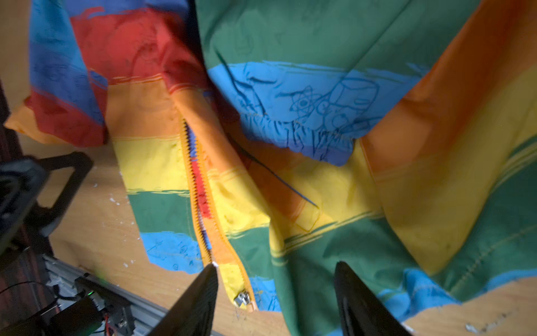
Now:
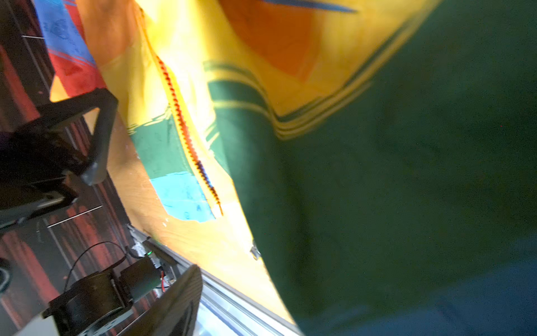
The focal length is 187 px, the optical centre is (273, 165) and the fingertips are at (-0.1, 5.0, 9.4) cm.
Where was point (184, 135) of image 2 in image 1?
[196, 212]
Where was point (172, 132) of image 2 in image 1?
[181, 205]
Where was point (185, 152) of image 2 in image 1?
[193, 223]
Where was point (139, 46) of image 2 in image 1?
[170, 145]
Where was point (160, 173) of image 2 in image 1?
[154, 229]
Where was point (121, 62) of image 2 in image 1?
[142, 142]
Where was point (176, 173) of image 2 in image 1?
[174, 232]
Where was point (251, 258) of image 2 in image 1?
[232, 302]
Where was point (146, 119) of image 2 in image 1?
[156, 188]
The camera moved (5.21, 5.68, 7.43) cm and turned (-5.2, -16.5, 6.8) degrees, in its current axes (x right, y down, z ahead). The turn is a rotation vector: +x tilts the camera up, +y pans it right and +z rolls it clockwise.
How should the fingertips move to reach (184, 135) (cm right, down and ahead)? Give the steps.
In image 1: (196, 212)
Lens distortion: small
Corrected for the turn = (196, 212) rotated by (5.2, 16.5, -6.8) degrees = (259, 197)
Disparity in x = 259 − 184 = 75 px
Pixels from centre = 259 − 273 = -14 px
Depth = (focal length × move right − pixels from centre × move ahead) / disparity = (187 × 5.21 − (-14) × 7.43) / 75 = (974.27 − (-104.02)) / 75 = 1078.29 / 75 = 14.4 cm
Right of the camera = (x − centre x) × depth / focal length = (184 − 273) × 14.4 / 187 = -6.9 cm
Down from the camera = (y − centre y) × depth / focal length = (135 − 165) × 14.4 / 187 = -2.3 cm
Offset = (right, down, depth) − fingertips = (-6.9, -2.3, 14.4) − (-0.1, 5.0, 9.4) = (-6.8, -7.3, 5.0) cm
Between the fingers? no
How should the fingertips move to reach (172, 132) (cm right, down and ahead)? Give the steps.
In image 1: (181, 205)
Lens distortion: small
Corrected for the turn = (181, 205) rotated by (5.2, 16.5, -6.8) degrees = (246, 191)
Disparity in x = 246 − 172 = 74 px
Pixels from centre = 246 − 273 = -27 px
Depth = (focal length × move right − pixels from centre × move ahead) / disparity = (187 × 5.21 − (-27) × 7.43) / 74 = (974.27 − (-200.61)) / 74 = 1174.88 / 74 = 15.9 cm
Right of the camera = (x − centre x) × depth / focal length = (172 − 273) × 15.9 / 187 = -8.6 cm
Down from the camera = (y − centre y) × depth / focal length = (132 − 165) × 15.9 / 187 = -2.8 cm
Offset = (right, down, depth) − fingertips = (-8.6, -2.8, 15.9) − (-0.1, 5.0, 9.4) = (-8.5, -7.8, 6.5) cm
Between the fingers? no
